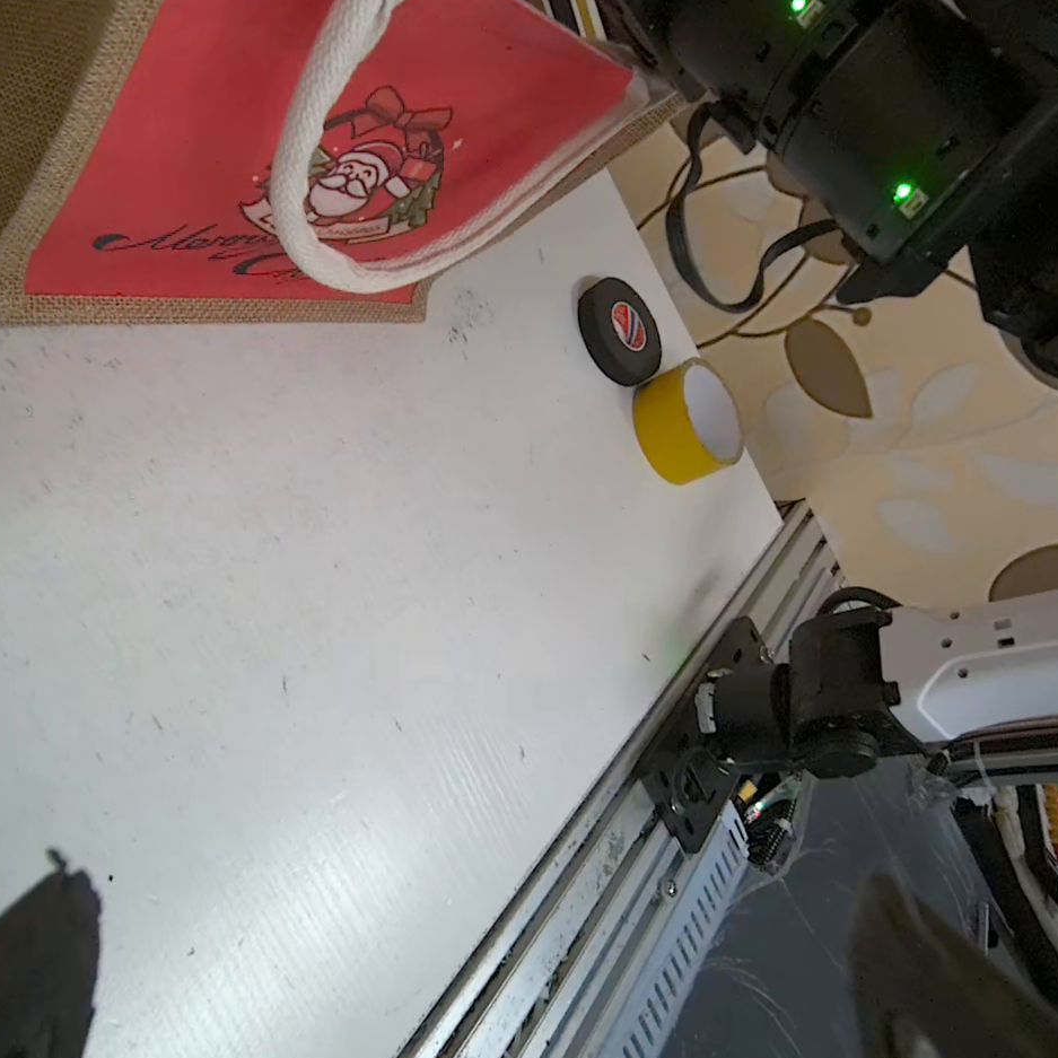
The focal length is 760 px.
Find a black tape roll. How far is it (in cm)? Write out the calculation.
Location: (619, 331)
Endpoints: (593, 283), (646, 382)
Size in the image = sqrt((646 - 593)**2 + (382 - 283)**2) = 112 px
True size ~ 8.9 cm
Distance = focal length * true size / size in the image = 760 * 8.9 / 112 = 60.4 cm
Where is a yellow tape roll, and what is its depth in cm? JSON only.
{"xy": [683, 419], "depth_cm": 59.7}
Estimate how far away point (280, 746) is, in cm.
35.5
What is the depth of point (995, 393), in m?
0.663
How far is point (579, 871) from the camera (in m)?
0.446
